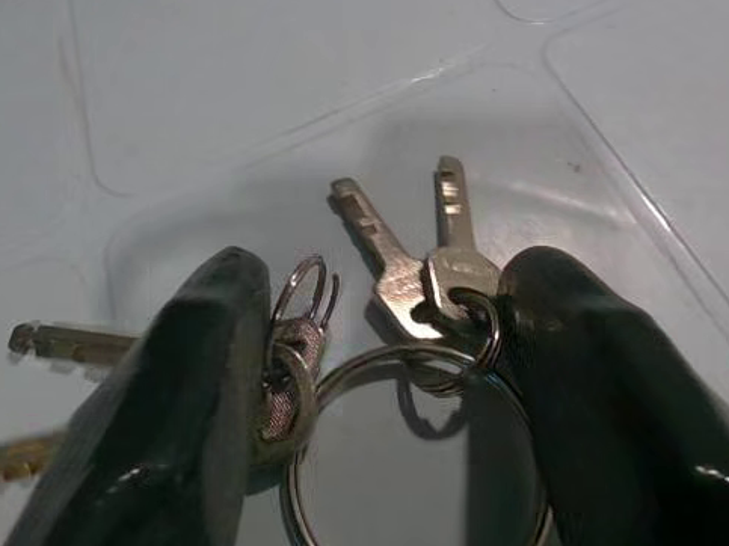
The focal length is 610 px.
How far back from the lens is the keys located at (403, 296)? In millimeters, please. Roughly 113 millimeters
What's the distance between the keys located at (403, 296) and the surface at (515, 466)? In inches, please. Roughly 1.3 inches
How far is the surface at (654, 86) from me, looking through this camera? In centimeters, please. Roughly 14.0 centimeters
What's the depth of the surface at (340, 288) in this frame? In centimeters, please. Roughly 11.8 centimeters
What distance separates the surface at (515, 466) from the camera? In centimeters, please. Roughly 10.0 centimeters
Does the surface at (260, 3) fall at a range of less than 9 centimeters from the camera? No
